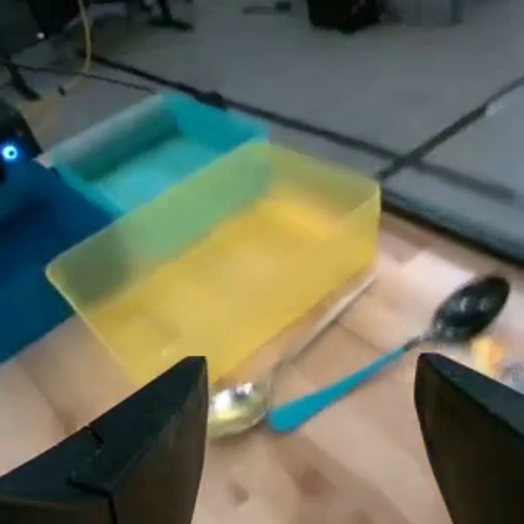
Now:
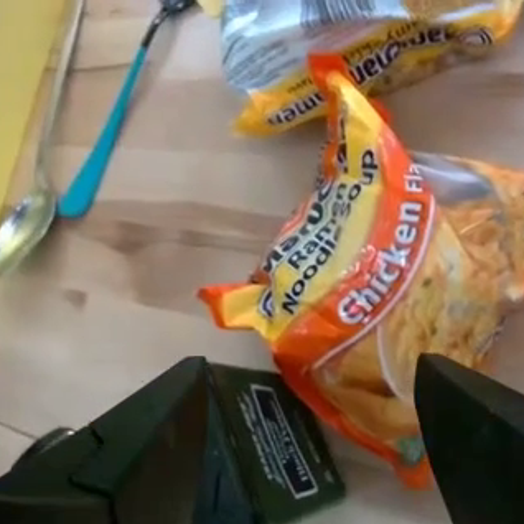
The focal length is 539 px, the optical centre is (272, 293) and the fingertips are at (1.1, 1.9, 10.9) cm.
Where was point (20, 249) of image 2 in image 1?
[226, 427]
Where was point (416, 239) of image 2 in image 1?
out of view
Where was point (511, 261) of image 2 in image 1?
out of view
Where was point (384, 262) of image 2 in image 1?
out of view
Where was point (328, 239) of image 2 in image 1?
out of view
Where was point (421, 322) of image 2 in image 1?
out of view
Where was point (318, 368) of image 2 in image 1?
out of view
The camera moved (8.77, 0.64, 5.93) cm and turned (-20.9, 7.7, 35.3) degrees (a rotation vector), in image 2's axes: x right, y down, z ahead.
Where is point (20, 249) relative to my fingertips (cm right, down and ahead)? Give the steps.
Match in image 1: (226, 427)
Lens distortion: small
Without the rotation = (226, 427) rotated by (20.9, -7.7, -35.3) degrees = (185, 263)
Parallax in x = 185 - 20 = 165 px
Pixels from centre = 185 - 272 = -87 px
Depth = (focal length * move right - pixels from centre * move ahead) / parallax = (539 * 8.77 - (-87) * 5.93) / 165 = (4727.03 - (-515.91)) / 165 = 5242.94 / 165 = 31.8 cm
Right of the camera = (x - centre x) * depth / focal length = (20 - 272) * 31.8 / 539 = -14.9 cm
Down from the camera = (y - centre y) * depth / focal length = (249 - 293) * 31.8 / 539 = -2.6 cm
Offset = (right, down, depth) - fingertips = (-14.9, -2.6, 31.8) - (1.1, 1.9, 10.9) = (-16.0, -4.5, 20.9) cm
Would the fingertips close on that exact spot? no
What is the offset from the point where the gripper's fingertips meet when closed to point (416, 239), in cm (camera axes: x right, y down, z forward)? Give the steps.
Match in image 1: out of view, so can't triangulate
Depth ~ 17.6 cm
Right of the camera = (x - centre x) * depth / focal length = (416 - 272) * 17.6 / 539 = 4.7 cm
Down from the camera = (y - centre y) * depth / focal length = (239 - 293) * 17.6 / 539 = -1.8 cm
Offset = (right, down, depth) - fingertips = (4.7, -1.8, 17.6) - (1.1, 1.9, 10.9) = (3.6, -3.7, 6.7) cm
Would the fingertips close on that exact spot? no
